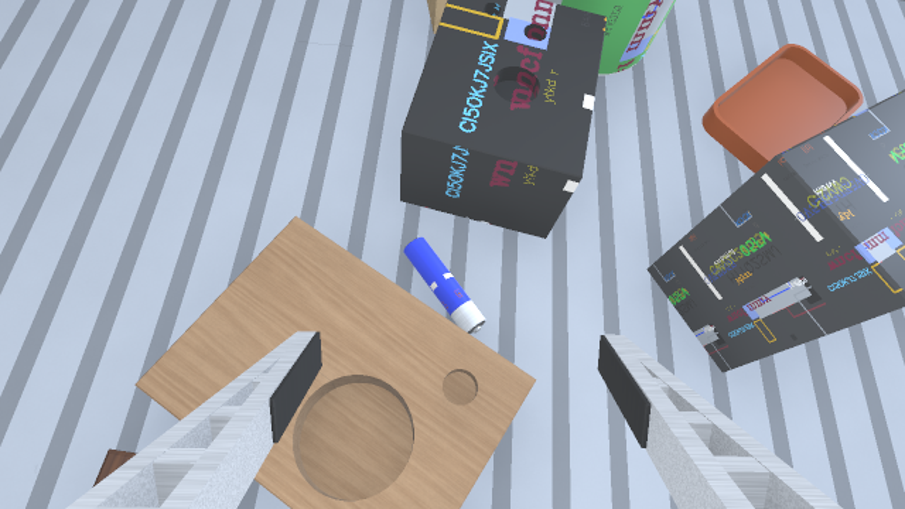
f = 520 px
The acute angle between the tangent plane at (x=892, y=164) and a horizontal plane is 0 deg.
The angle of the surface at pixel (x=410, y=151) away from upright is 0 deg.
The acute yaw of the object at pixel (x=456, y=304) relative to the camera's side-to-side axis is 54 deg.
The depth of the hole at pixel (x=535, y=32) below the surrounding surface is 7 mm.
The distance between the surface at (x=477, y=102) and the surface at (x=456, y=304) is 78 mm.
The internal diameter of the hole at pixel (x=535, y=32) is 10 mm.
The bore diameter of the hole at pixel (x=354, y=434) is 39 mm.
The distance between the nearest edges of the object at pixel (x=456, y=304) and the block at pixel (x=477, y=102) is 18 mm.
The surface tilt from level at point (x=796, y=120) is 0 deg.
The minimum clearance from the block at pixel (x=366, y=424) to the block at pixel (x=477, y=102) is 41 mm.
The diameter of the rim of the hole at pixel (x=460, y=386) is 12 mm.
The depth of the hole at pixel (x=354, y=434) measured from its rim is 14 mm.
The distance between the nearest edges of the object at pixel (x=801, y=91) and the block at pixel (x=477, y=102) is 69 mm.
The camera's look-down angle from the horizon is 65 deg.
